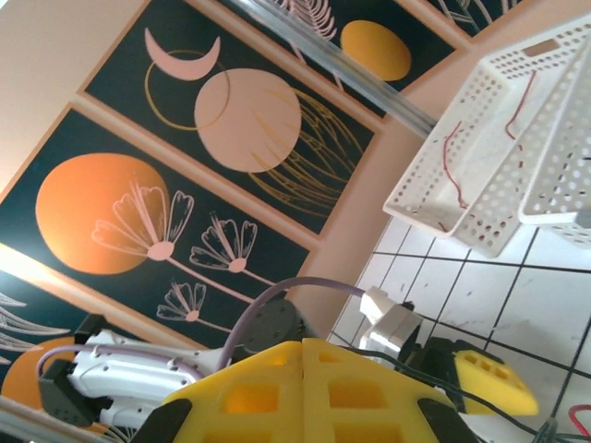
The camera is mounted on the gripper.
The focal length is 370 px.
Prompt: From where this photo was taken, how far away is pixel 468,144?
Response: Estimated at 689 millimetres.

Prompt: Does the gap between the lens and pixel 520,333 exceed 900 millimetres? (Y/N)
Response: N

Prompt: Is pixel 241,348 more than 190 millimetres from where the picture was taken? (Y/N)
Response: Y

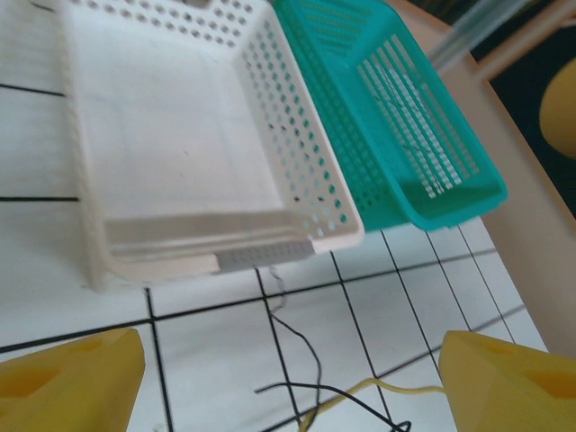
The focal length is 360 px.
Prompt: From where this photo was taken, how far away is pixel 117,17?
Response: Estimated at 343 millimetres.

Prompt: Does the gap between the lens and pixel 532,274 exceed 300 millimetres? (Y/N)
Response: Y

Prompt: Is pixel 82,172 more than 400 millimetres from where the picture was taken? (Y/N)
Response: N

